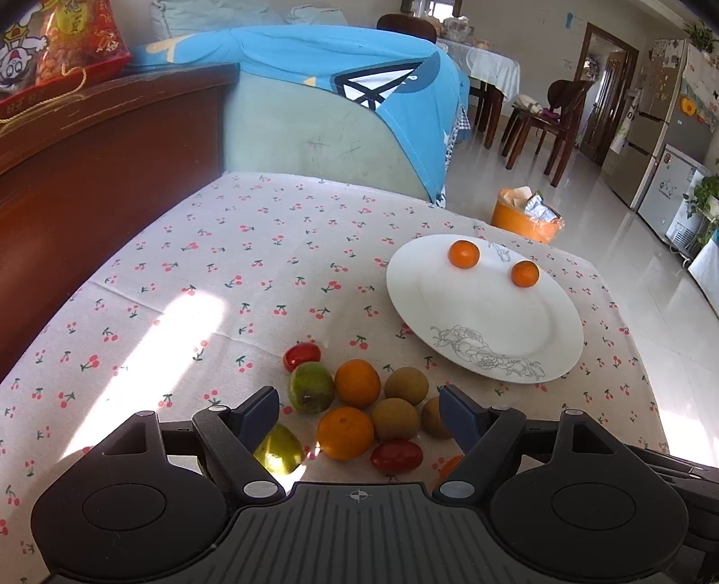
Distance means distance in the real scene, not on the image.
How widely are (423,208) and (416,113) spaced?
0.130 metres

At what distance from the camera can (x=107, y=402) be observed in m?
0.177

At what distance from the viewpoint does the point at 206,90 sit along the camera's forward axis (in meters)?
0.335

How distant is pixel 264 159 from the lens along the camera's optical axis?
444 mm

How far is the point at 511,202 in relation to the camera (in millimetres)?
833

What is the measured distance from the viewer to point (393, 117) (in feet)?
1.204

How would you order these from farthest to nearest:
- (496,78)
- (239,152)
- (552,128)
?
(496,78) > (552,128) > (239,152)

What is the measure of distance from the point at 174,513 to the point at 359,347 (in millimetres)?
208

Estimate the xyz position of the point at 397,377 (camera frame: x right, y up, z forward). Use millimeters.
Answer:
(24, -43, 215)

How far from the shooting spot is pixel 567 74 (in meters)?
2.977

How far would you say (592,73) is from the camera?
2.898 meters

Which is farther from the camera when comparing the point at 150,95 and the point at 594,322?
the point at 594,322

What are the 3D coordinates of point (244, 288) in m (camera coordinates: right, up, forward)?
(-0.101, 0.020, 0.278)

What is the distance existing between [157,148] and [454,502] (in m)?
0.416

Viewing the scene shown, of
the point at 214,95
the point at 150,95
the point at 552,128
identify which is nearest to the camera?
the point at 150,95

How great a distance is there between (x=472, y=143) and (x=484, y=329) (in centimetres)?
244.2

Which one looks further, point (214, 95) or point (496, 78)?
point (496, 78)

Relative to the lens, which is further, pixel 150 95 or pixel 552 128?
pixel 552 128

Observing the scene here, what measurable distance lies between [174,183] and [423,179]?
1.066 feet

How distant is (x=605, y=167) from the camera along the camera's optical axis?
2.792 m

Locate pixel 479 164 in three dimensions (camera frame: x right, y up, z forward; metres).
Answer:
(0.735, 0.904, 1.840)

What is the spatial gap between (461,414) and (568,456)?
0.052 meters

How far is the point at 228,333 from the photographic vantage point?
9.49 inches
